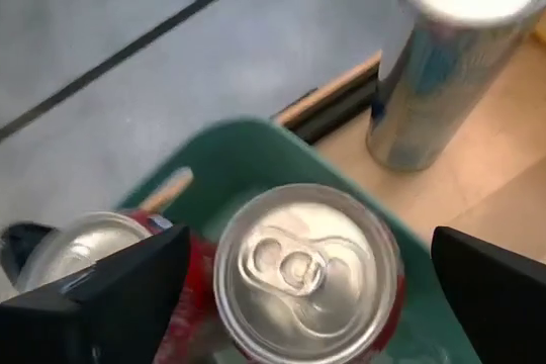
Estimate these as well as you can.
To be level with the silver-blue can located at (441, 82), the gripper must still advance 0.050 metres.
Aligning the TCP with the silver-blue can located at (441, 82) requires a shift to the right.
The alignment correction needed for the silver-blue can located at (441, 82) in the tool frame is 0.063 metres right and 0.049 metres up.
